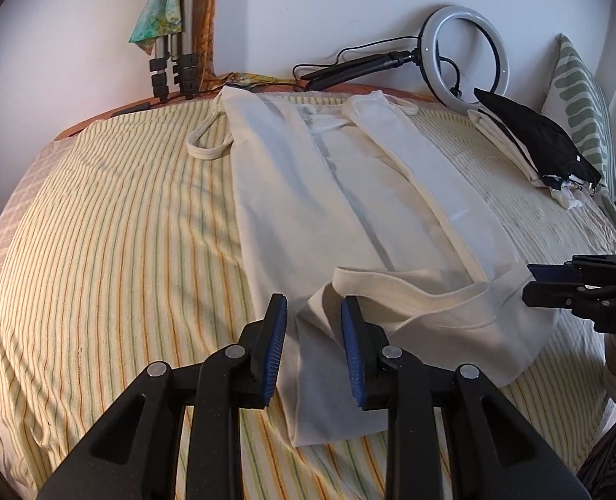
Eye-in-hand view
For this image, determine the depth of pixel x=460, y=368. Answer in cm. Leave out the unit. 6.4
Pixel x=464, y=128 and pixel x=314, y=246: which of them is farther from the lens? pixel x=464, y=128
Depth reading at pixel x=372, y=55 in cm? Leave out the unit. 34.0
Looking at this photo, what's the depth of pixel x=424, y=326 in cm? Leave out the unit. 11.8
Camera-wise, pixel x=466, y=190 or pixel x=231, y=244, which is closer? pixel x=231, y=244
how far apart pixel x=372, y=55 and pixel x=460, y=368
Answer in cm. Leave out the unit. 46.2
